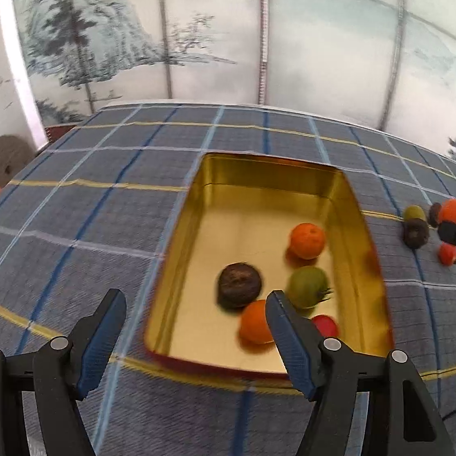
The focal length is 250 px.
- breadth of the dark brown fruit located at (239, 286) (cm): 4
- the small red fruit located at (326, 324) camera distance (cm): 16
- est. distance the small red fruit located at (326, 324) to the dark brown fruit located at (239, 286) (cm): 8
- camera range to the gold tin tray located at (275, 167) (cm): 29
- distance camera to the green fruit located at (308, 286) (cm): 18
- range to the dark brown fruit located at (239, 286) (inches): 8
